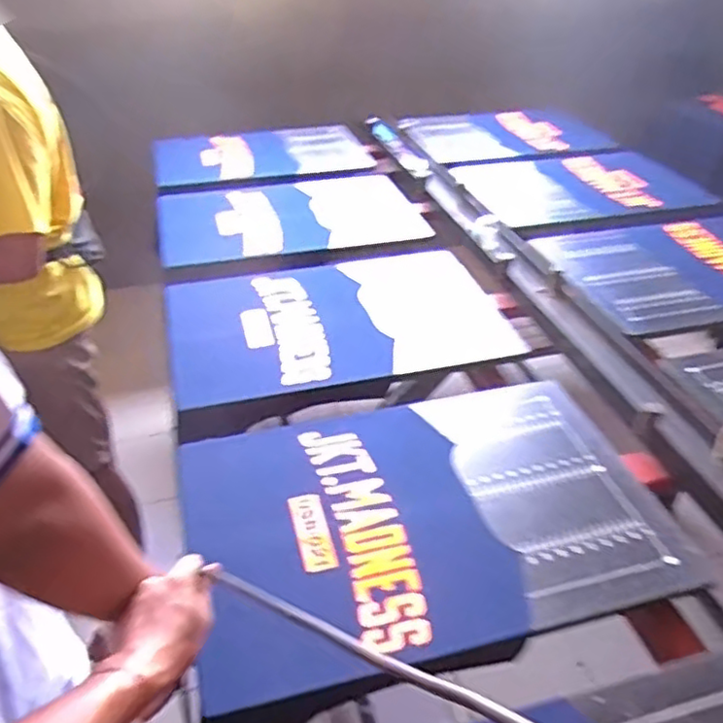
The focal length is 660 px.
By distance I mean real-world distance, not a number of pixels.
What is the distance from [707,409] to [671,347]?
21.7cm

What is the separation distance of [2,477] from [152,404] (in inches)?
83.88

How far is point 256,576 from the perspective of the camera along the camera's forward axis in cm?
79.0

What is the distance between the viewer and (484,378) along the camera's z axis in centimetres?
115.2

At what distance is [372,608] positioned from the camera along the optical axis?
0.752m

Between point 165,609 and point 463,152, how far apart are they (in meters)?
1.935

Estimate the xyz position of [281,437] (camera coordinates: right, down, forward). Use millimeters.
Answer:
(-122, 116, 1005)

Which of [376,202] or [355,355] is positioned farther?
[376,202]

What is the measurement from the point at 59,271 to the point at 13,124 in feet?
1.090

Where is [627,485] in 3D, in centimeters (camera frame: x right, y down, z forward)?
(36.6, 17.0, 91.0)

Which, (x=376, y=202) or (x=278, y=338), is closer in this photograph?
(x=278, y=338)

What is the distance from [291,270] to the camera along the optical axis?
142.6 centimetres

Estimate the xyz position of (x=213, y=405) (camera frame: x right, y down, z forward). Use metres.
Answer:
(-0.246, 0.073, 1.097)

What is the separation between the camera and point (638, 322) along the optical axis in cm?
129.7

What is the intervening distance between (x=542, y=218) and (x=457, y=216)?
0.846ft

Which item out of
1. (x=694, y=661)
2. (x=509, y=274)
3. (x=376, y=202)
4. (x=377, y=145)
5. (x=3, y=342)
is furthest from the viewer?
(x=377, y=145)

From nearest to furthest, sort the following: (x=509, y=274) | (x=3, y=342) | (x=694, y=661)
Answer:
(x=694, y=661)
(x=3, y=342)
(x=509, y=274)

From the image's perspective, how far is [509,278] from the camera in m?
1.406

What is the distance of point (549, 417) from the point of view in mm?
1029

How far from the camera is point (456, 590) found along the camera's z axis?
77.3cm

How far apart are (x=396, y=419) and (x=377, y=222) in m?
0.758

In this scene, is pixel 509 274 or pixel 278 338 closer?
pixel 278 338

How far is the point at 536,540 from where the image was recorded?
2.748 feet
